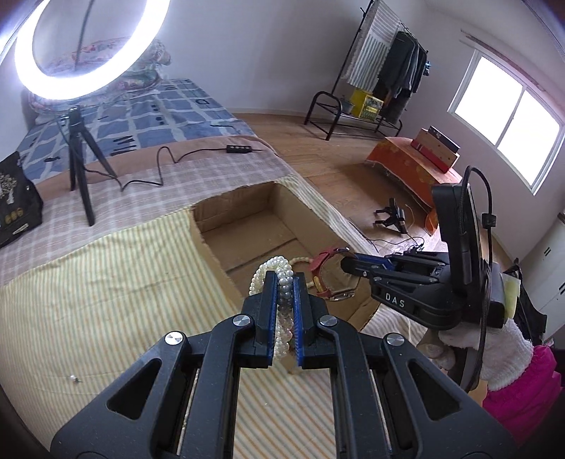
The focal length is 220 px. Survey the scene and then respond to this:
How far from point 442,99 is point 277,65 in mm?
2367

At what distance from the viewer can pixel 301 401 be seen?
0.638 feet

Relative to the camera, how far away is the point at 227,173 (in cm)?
45.7

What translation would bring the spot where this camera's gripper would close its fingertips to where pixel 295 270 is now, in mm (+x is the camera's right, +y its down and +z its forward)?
(19, 37, 196)

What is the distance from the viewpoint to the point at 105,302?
197 millimetres

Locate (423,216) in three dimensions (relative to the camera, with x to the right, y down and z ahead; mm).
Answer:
(1022, -44, 1353)

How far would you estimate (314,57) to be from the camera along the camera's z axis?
157.0 cm

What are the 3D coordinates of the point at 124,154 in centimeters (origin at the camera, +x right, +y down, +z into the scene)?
(-38.1, -16.5, 40.2)

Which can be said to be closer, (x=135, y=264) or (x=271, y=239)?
(x=135, y=264)

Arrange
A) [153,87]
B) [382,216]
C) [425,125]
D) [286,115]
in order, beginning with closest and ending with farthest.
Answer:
[153,87]
[382,216]
[286,115]
[425,125]

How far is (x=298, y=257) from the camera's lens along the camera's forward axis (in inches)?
13.35

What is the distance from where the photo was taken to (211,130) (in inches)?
24.43

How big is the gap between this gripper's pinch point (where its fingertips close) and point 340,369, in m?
0.08

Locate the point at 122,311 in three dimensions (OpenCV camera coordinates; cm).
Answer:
(-20.2, 11.2, 20.1)

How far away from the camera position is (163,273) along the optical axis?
0.26 metres

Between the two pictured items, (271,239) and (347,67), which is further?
(347,67)

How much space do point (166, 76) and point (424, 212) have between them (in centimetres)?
209.7

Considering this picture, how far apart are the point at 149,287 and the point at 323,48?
2.21 metres

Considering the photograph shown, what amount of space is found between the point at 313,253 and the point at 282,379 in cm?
20.6

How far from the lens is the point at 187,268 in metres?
0.28

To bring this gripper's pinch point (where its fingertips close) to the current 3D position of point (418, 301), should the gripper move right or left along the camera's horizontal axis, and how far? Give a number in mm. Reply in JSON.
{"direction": "right", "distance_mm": 95}

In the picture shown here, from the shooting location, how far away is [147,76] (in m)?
0.69

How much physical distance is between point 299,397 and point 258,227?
266mm

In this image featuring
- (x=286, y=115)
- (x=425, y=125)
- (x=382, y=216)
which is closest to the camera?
(x=382, y=216)

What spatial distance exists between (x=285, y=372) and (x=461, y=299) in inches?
8.22

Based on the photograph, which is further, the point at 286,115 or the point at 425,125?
the point at 425,125

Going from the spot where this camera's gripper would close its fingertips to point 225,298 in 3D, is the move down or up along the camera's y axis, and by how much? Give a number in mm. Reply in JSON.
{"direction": "down", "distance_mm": 64}
